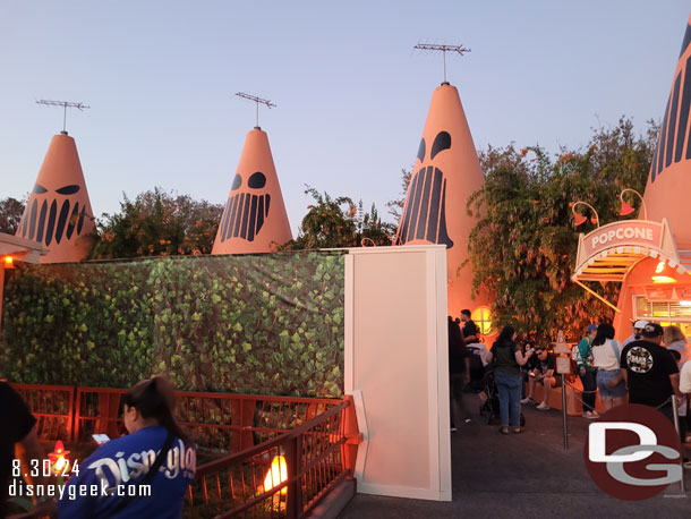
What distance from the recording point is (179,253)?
19938 mm

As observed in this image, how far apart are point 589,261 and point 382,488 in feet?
20.0

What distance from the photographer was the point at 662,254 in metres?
7.73

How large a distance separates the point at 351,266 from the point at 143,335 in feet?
9.17

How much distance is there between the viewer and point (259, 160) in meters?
18.3

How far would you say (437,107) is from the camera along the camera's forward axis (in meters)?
14.7

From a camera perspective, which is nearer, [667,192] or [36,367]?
[36,367]

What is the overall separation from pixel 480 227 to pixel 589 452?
7841 millimetres

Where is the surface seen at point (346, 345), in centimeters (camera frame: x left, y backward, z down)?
(-1, -524, 87)

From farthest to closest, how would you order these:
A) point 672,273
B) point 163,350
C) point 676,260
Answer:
point 672,273 → point 676,260 → point 163,350

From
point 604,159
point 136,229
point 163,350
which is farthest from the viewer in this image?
point 604,159

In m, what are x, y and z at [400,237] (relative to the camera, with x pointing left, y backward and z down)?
(-1.53, -14.35, -0.62)

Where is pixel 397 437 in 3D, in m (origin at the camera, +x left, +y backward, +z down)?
(-0.50, -4.96, 1.72)

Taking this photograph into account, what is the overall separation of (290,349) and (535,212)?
28.1 ft

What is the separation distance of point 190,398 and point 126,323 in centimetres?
129

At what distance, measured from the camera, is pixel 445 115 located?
14.6 m

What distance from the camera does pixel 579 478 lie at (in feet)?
17.5

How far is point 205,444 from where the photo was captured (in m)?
5.86

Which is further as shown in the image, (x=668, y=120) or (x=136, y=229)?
(x=136, y=229)

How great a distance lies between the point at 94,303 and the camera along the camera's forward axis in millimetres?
6477

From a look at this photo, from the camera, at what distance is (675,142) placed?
9.78 meters

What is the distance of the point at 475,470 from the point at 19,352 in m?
5.91
